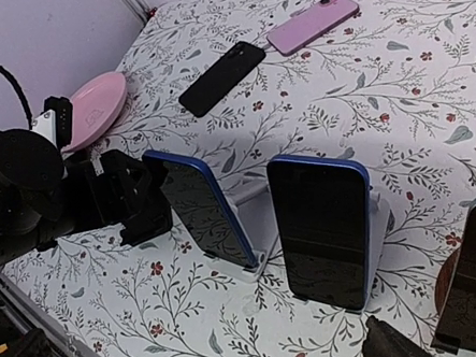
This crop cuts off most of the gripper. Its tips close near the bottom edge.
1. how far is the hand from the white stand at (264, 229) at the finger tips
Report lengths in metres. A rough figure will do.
0.29 metres.
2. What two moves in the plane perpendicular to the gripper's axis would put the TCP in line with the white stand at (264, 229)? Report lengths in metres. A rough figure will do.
0.06 metres to the right, 0.14 metres down.
